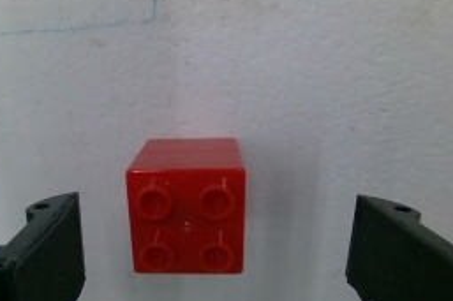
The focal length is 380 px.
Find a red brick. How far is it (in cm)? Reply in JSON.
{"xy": [185, 205], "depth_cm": 10.2}
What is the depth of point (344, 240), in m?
0.146
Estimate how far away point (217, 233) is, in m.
0.104
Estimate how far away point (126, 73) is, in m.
0.129
